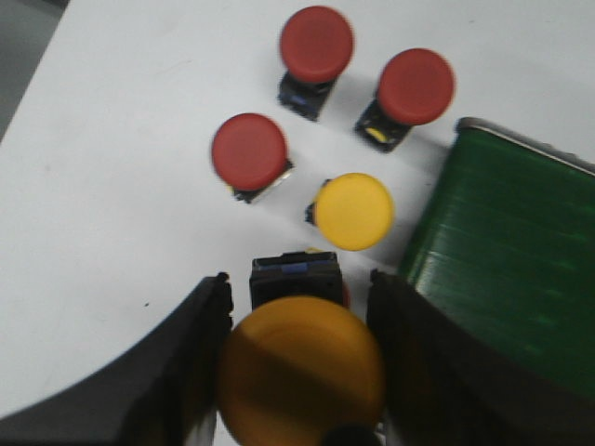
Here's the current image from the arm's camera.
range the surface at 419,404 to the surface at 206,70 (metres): 0.266
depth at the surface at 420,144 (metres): 0.302
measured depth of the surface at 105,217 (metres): 0.297
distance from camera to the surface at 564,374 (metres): 0.225
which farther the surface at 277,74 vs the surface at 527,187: surface at 277,74
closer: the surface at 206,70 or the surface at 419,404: surface at 419,404
